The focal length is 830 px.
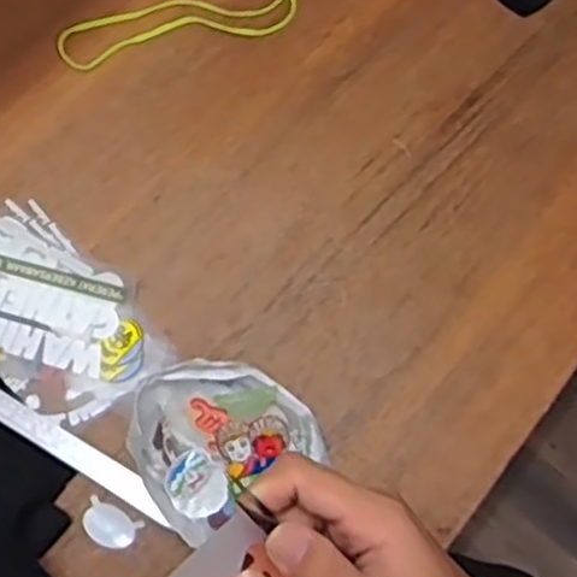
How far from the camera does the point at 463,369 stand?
87.8 cm

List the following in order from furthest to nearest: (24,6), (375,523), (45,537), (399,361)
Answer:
(24,6)
(399,361)
(45,537)
(375,523)

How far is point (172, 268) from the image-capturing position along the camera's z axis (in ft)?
2.93

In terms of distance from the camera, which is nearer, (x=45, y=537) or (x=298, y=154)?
(x=45, y=537)

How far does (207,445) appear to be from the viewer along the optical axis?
811mm

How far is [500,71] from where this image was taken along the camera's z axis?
98.7 cm

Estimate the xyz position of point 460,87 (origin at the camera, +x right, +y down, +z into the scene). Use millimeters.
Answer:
(199, -234, 973)

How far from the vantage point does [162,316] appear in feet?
2.87

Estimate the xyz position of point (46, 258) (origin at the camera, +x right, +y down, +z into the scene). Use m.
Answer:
(-0.260, -0.032, 0.882)

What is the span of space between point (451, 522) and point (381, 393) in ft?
0.47

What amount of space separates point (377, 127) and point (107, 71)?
1.052 ft

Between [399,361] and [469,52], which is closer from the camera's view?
[399,361]

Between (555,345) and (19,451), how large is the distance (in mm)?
563

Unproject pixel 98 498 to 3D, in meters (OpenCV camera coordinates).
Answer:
(-0.188, 0.207, 0.815)

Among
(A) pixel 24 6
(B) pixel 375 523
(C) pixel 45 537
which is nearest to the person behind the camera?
(B) pixel 375 523

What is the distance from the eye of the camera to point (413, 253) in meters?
0.91

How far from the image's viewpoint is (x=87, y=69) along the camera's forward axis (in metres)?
0.96

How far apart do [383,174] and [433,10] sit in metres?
0.23

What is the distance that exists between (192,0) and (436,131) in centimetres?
33.5

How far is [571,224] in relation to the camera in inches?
36.60

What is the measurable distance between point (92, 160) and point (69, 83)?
10.4 cm

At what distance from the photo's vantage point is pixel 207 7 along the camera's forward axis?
99.6 centimetres

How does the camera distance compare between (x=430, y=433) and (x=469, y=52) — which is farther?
(x=469, y=52)
